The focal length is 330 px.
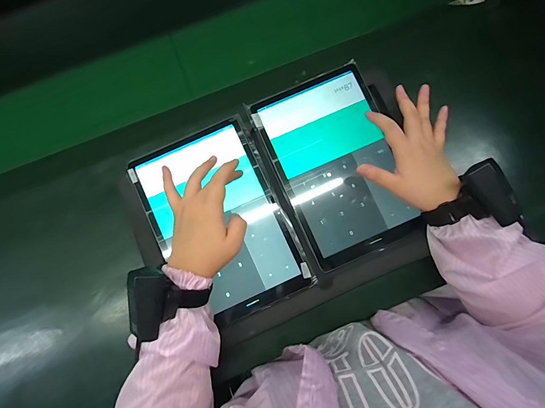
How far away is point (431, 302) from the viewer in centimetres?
51.5

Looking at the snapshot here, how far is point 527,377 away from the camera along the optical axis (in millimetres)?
248

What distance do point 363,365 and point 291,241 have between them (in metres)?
0.18

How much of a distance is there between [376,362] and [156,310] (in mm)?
222

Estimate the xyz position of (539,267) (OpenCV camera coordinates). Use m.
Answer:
(0.308, 0.073, 0.379)

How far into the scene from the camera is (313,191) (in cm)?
45.2

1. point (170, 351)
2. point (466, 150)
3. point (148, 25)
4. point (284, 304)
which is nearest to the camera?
point (170, 351)

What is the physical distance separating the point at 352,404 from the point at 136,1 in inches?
31.32

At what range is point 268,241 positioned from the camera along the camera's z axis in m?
0.44

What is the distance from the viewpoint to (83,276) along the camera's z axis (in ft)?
1.54

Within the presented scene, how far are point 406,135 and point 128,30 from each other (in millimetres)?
625

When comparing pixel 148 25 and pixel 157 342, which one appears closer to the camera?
pixel 157 342

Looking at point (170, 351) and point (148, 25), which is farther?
point (148, 25)

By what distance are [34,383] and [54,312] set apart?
90 millimetres

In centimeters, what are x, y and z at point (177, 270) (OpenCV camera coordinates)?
(-10.5, 7.4, 36.4)

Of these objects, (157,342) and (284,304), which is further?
(284,304)

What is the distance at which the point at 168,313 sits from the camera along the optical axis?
34.4 cm

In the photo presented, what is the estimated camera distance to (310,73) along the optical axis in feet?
1.66

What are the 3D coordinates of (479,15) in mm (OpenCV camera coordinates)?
(333, -302, 529)

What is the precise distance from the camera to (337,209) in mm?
451

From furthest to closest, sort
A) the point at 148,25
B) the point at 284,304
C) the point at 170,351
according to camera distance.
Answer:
the point at 148,25 → the point at 284,304 → the point at 170,351

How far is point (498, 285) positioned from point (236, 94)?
429mm

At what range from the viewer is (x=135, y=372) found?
0.34 metres
